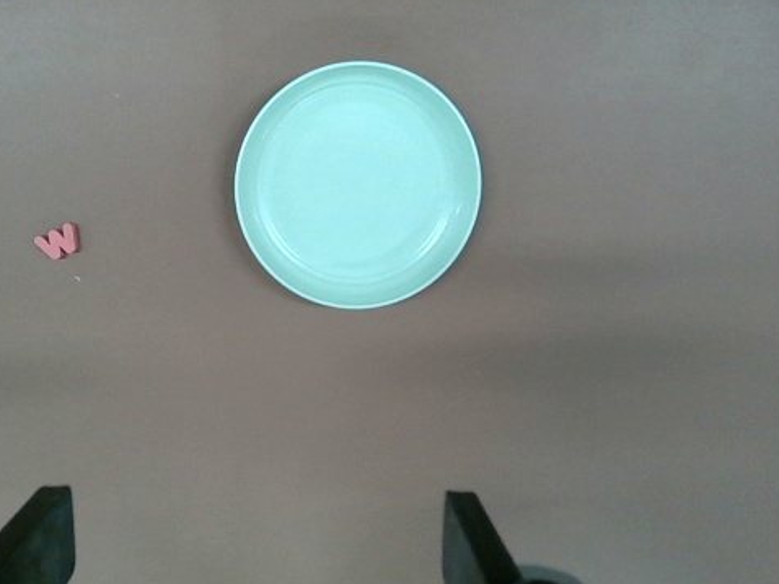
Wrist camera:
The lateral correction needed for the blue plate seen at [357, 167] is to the right.
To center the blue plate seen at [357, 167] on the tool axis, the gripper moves 6 cm right and 11 cm up.
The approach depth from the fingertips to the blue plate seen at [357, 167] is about 37 cm.
